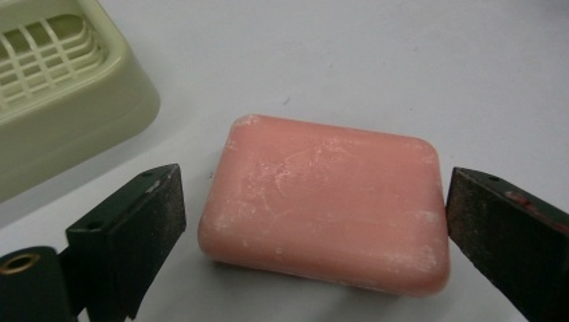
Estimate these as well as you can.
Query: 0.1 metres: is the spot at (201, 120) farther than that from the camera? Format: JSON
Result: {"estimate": true}
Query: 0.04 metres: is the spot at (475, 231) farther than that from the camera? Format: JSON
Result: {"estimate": true}
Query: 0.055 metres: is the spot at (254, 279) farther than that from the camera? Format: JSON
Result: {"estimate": true}
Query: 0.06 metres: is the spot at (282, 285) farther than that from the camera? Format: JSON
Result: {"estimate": true}
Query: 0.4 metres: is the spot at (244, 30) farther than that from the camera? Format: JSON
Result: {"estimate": false}
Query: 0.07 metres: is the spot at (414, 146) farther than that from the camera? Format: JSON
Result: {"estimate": true}
